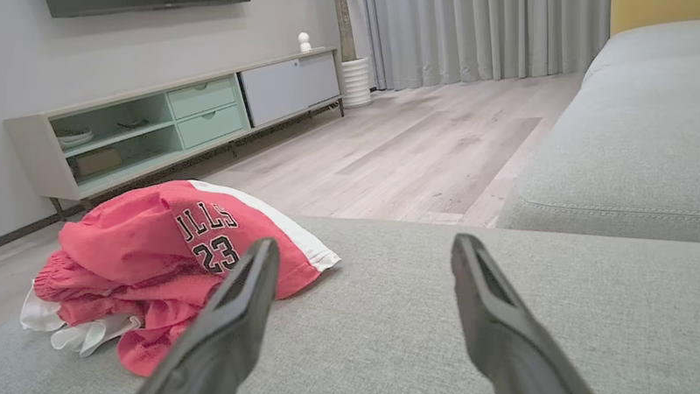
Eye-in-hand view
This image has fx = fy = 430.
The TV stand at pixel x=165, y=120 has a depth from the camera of 214 cm.
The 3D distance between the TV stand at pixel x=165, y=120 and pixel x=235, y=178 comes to 43 cm.
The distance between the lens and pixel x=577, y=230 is 54 cm.
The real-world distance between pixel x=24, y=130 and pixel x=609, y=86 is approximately 209 cm.
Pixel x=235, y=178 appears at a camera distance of 221 cm.
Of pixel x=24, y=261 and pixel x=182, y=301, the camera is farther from pixel x=24, y=261.
